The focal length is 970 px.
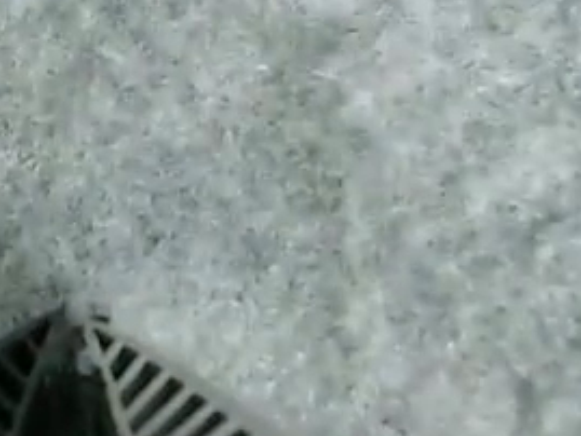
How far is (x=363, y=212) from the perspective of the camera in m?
0.151

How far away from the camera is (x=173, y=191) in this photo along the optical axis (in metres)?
0.149

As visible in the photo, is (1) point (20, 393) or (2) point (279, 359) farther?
(2) point (279, 359)

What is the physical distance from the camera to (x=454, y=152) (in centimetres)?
15.4

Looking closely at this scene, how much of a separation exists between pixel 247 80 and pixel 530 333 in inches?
2.21

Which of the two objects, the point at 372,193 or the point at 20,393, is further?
the point at 372,193

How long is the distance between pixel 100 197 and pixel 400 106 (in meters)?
0.049

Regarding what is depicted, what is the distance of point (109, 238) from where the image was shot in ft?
0.480

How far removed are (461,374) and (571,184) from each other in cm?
3.3

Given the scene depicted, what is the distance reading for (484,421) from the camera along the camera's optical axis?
0.485 ft

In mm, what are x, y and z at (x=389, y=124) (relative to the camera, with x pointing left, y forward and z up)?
(-15, 154, 15)

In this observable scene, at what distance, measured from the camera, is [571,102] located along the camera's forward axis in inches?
6.21

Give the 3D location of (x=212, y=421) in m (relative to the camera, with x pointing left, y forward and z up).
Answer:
(0.009, 0.108, -0.023)

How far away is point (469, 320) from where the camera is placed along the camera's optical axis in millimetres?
150

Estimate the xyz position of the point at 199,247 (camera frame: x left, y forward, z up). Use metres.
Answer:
(0.014, 0.148, -0.004)

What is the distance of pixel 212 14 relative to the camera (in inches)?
6.07

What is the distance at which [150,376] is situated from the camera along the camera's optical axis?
118mm

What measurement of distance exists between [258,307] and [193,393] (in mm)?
37

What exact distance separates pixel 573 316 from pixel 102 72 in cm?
7.9
